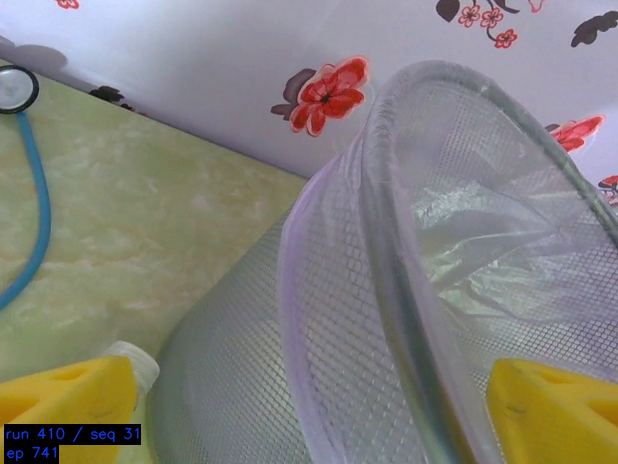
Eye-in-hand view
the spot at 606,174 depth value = 0.606 m
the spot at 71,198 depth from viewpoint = 0.333 m
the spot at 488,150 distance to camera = 0.259 m
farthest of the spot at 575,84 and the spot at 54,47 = the spot at 575,84
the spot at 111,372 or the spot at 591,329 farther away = the spot at 591,329
